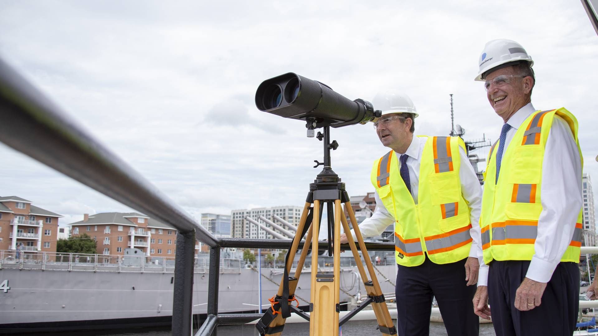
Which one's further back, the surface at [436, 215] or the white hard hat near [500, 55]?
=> surface at [436, 215]
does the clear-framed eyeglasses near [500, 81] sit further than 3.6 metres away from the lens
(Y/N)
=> N.
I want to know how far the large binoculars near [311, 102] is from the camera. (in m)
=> 2.25
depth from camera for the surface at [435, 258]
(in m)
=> 2.47
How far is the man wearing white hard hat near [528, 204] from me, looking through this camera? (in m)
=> 1.96
